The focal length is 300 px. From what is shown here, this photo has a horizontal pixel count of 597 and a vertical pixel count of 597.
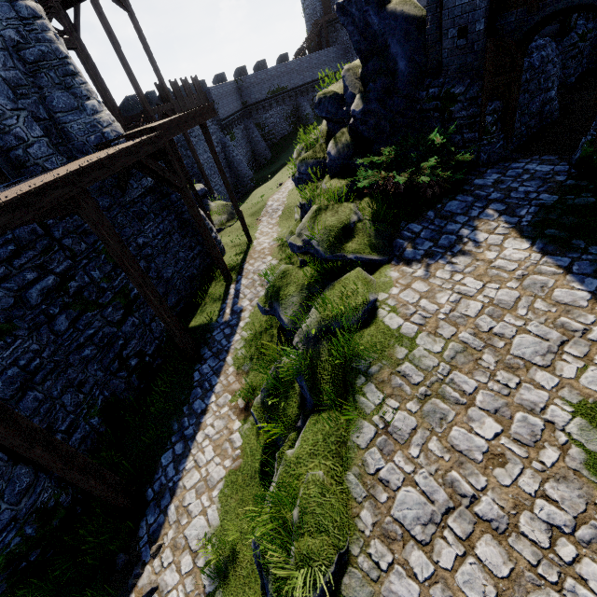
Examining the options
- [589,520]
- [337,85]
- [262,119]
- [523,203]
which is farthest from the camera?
[262,119]

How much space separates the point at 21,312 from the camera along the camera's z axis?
6.93m

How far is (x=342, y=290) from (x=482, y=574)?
456 centimetres

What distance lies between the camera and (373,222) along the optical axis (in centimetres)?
752

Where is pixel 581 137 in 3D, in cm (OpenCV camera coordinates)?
(726, -413, 765)

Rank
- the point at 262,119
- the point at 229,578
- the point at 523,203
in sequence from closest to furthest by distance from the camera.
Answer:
the point at 229,578 → the point at 523,203 → the point at 262,119

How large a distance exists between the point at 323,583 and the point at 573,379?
3965mm

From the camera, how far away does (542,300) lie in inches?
186

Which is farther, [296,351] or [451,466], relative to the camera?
[296,351]

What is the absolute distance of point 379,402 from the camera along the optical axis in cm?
454

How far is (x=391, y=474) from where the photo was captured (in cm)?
393

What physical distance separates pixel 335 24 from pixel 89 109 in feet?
135

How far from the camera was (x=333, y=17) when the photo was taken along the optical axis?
36469mm

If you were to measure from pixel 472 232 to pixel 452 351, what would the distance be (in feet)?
9.96

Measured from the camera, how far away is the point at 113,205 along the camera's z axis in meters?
10.1

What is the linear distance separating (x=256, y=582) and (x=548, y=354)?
575cm

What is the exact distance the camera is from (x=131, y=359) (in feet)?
29.6

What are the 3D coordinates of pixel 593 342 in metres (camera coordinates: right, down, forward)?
(4.02, 0.60, 4.06)

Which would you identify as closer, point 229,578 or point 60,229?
point 229,578

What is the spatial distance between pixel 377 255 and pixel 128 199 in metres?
8.95

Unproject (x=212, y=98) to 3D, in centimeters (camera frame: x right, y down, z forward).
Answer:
(-765, -1773, 2645)

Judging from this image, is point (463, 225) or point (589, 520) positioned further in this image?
point (463, 225)

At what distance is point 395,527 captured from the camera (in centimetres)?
359
